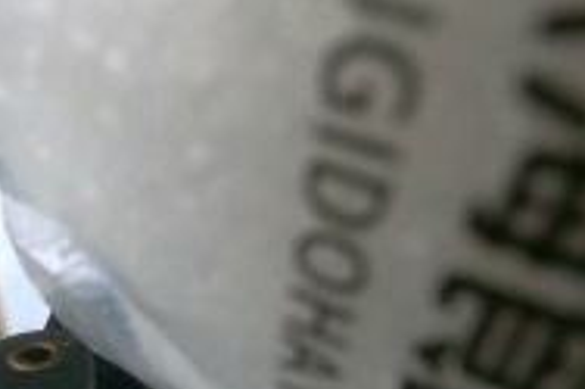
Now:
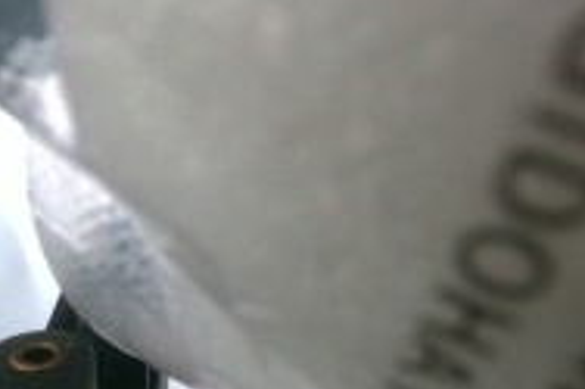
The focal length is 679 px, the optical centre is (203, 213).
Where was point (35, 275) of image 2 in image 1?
hidden
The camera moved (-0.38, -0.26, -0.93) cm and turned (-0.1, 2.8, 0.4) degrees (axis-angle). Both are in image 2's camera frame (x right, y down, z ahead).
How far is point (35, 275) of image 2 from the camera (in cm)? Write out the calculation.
Same point in image 1: hidden, so can't triangulate
Depth ≈ 29.2 cm
